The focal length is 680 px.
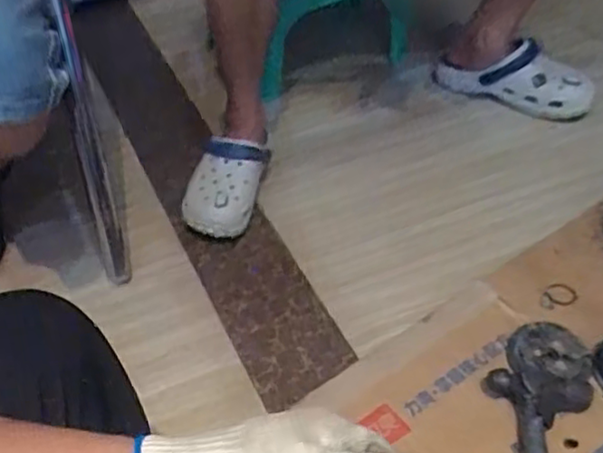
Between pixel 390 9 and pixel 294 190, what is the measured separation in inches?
18.16

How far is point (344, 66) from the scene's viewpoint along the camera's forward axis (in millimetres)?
1496

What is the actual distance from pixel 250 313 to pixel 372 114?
54.8 centimetres

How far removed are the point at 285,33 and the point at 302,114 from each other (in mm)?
171

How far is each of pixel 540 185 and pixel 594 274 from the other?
0.698 feet

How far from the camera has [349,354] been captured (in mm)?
936

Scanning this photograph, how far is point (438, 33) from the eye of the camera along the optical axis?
1.491 meters

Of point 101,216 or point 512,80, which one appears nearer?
point 101,216

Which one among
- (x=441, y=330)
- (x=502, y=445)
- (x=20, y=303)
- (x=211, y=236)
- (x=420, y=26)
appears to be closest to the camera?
(x=20, y=303)

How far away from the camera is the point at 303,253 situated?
1096mm

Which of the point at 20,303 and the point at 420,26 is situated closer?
the point at 20,303

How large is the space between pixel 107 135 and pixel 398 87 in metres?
0.674

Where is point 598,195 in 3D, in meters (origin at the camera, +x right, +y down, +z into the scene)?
(0.465, -0.042, 1.190)

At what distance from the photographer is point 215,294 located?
1031 millimetres

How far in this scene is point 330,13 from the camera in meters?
1.405

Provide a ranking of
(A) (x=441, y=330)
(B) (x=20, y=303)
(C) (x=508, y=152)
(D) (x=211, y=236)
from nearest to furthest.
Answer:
1. (B) (x=20, y=303)
2. (A) (x=441, y=330)
3. (D) (x=211, y=236)
4. (C) (x=508, y=152)

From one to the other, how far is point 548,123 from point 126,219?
2.618 ft

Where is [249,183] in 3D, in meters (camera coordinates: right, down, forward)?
(-0.086, -0.066, 1.101)

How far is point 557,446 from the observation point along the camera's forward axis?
2.774 ft

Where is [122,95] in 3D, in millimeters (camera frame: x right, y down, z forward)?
(-333, -239, 1266)

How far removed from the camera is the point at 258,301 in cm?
103.1

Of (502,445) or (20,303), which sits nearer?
(20,303)

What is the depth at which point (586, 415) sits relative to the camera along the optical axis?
34.78 inches
